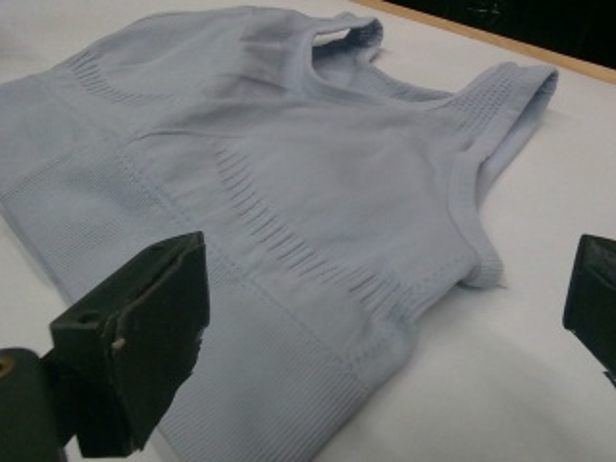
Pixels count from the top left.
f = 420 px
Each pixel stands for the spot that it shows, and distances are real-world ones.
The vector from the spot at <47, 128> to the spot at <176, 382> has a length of 0.230 metres.
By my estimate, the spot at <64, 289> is 0.178 metres from the camera.
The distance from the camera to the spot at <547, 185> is 0.237 metres.
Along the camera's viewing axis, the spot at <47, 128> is 0.251 metres out.
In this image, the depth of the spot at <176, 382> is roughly 0.077 metres.
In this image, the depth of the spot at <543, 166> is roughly 0.252 metres.
